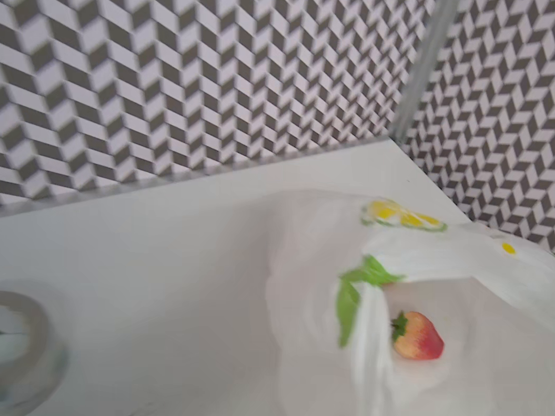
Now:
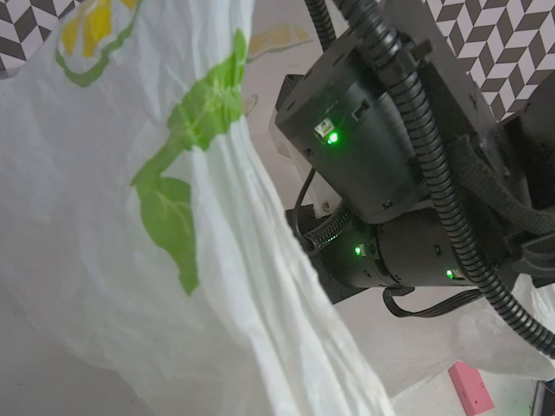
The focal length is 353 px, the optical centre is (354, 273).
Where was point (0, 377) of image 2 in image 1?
[229, 365]
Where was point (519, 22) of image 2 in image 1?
out of view
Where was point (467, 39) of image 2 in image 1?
out of view
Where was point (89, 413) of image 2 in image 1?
[271, 410]
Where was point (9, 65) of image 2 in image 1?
[264, 158]
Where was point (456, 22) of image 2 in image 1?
out of view
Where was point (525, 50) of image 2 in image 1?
out of view
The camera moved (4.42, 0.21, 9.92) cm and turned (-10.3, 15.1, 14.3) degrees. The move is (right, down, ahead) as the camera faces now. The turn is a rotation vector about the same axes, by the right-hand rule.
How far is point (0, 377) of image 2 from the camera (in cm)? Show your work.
Match in image 1: (229, 365)
Lens distortion: small, but non-square pixels can throw off triangulation
Depth by eye: about 25.8 cm
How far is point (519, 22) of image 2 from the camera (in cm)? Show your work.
Match in image 1: out of view, so can't triangulate
Depth by eye: about 43.8 cm
